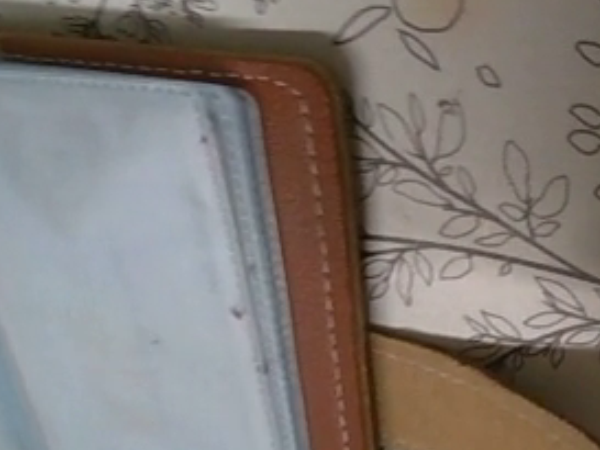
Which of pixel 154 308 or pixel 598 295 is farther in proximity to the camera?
pixel 154 308

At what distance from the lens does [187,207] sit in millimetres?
124

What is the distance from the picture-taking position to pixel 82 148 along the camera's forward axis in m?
0.128

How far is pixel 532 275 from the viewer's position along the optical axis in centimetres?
10.8

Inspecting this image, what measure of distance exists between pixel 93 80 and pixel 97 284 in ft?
0.113

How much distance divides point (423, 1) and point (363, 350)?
52 mm

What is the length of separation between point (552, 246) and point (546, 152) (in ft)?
0.042

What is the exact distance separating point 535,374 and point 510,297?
0.012 meters

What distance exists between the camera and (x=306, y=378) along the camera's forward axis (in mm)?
132

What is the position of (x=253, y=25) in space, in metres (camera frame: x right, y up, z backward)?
(-0.006, 0.026, -0.115)

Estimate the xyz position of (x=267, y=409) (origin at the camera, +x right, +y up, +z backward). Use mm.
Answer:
(-5, -28, -135)

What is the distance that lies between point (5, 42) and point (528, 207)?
0.083 metres

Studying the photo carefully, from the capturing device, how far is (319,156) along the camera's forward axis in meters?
0.112

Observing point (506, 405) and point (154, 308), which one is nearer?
point (506, 405)

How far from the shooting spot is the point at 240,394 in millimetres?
136

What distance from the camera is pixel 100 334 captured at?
0.146 meters

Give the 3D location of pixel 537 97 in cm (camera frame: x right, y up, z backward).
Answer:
(2.8, 1.5, -9.7)

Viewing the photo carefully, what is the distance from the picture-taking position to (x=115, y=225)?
13.2cm

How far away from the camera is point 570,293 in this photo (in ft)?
0.349

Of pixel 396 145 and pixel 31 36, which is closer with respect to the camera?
pixel 396 145

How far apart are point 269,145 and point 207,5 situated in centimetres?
2.0
